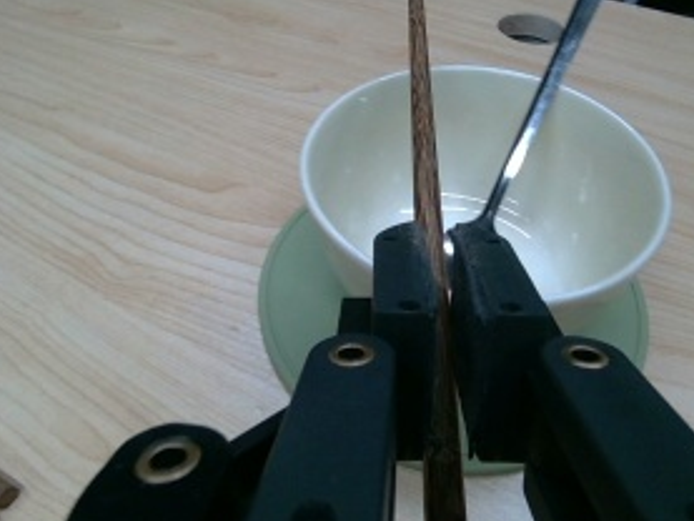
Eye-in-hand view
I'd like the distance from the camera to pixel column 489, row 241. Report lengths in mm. 100 millimeters
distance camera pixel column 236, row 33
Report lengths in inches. 15 inches
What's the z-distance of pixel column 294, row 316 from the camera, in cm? 22 centimeters
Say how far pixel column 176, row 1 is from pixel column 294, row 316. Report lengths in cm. 32 centimeters
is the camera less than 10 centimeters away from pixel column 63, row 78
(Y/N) N
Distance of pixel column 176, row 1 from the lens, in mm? 425 millimeters
